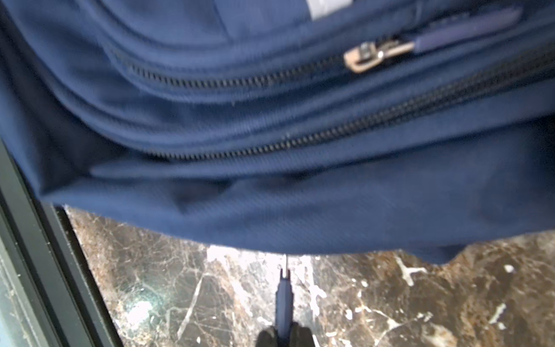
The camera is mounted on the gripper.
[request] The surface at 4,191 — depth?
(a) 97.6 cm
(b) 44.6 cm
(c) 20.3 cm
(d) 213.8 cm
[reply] (c) 20.3 cm
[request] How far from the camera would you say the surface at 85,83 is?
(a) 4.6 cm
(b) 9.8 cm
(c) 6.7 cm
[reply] (b) 9.8 cm
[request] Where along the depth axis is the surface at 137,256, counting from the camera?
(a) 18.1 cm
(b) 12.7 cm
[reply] (a) 18.1 cm
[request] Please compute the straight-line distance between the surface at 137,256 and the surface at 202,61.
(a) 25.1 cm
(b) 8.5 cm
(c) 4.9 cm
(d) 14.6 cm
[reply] (d) 14.6 cm
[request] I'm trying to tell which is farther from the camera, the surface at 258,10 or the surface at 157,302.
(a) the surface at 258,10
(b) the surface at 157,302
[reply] (b) the surface at 157,302
